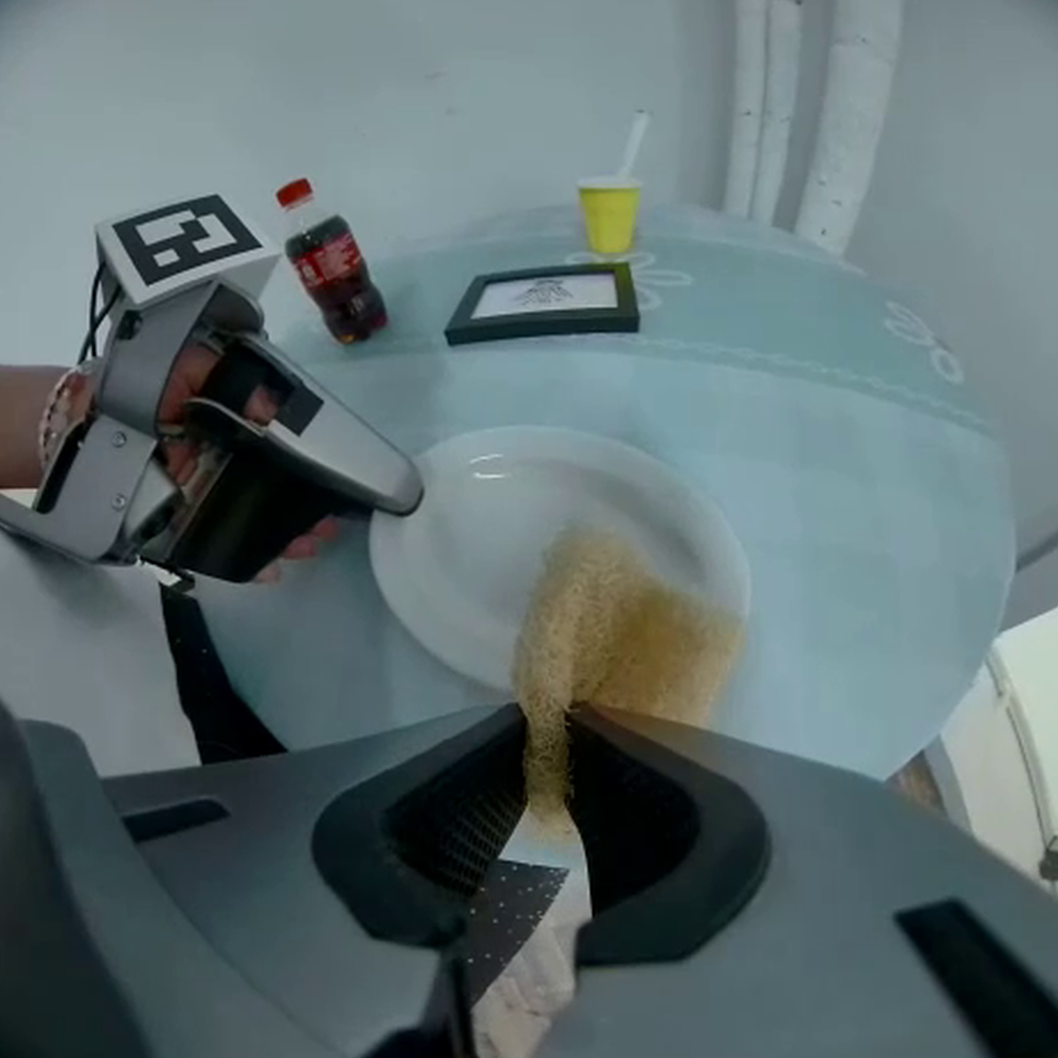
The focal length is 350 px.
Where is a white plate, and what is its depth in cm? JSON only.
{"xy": [455, 568], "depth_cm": 15.9}
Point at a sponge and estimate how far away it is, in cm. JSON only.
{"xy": [607, 636], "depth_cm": 11.4}
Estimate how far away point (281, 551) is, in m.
0.144
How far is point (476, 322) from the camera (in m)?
0.249
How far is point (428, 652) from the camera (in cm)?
14.5
